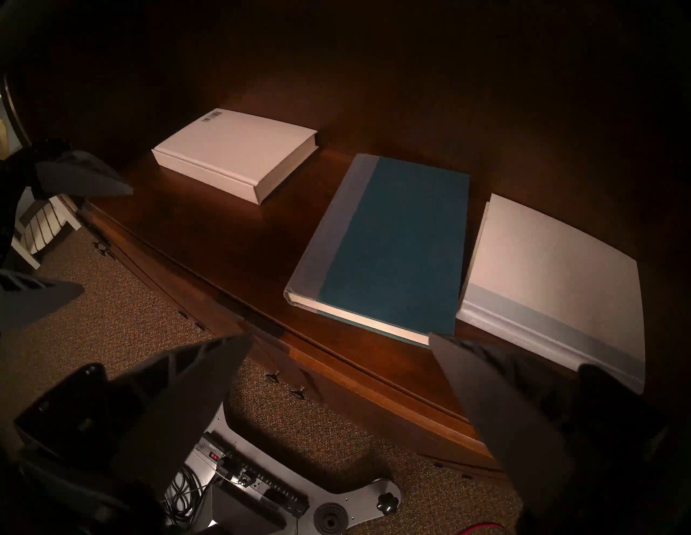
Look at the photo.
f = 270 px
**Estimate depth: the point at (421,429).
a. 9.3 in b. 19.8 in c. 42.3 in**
a

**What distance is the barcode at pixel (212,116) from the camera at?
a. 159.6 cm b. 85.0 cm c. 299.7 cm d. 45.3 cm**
d

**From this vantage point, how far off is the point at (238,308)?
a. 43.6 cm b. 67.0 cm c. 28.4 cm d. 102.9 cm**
c

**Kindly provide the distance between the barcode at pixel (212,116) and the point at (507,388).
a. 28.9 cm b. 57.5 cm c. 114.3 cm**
b

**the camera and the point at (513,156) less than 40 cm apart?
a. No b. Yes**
b

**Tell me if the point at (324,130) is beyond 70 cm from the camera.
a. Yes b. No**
b

